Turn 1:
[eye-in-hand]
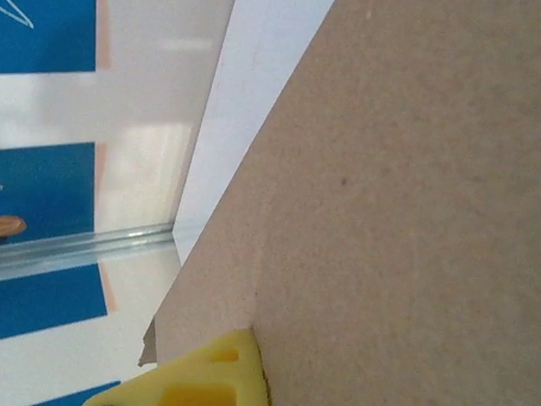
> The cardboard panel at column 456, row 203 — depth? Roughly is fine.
46 millimeters.
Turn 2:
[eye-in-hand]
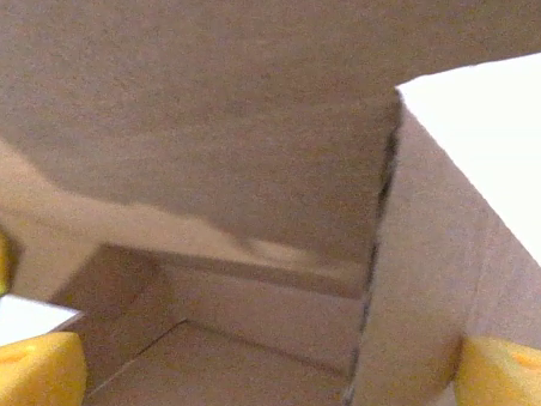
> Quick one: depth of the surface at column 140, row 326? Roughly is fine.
339 millimeters.
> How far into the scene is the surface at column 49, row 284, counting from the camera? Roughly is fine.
284 millimeters.
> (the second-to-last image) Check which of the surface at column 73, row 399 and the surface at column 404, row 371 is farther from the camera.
The surface at column 73, row 399.
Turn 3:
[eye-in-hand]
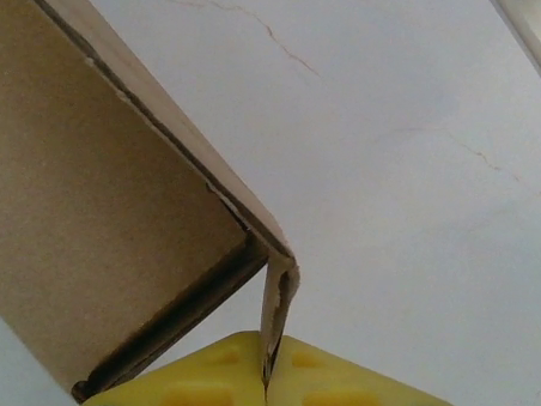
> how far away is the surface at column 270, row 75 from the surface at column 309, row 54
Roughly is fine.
38 millimeters.
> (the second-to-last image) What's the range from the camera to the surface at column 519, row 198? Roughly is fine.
317 millimeters.
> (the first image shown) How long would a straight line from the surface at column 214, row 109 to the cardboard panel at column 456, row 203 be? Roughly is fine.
534 millimeters.
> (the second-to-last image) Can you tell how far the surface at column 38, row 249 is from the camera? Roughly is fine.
276 millimeters.
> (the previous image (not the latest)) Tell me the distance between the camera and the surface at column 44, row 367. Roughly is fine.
80 millimeters.
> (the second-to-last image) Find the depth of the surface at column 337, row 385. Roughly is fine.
268 millimeters.
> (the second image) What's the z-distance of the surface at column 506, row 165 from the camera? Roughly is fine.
339 millimeters.
